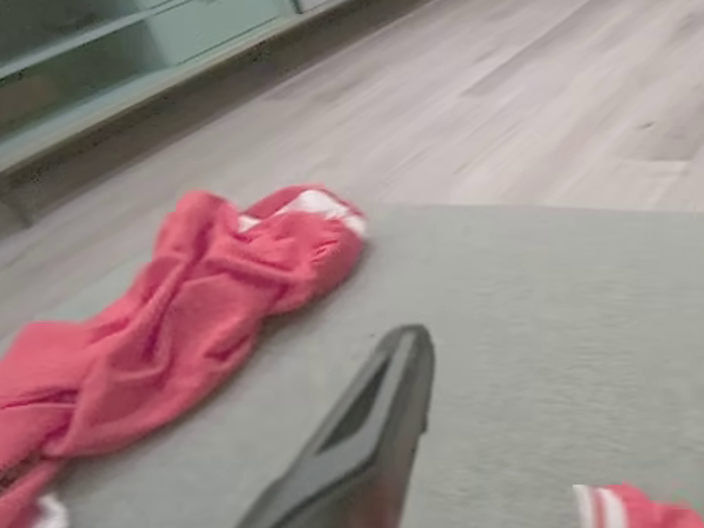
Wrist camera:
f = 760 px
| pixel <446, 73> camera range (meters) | 2.13 |
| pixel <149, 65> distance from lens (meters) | 2.30 |
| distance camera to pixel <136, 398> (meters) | 0.41 |
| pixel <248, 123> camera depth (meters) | 2.29 |
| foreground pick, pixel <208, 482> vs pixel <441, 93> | pixel <208, 482> |
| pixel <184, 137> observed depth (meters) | 2.37 |
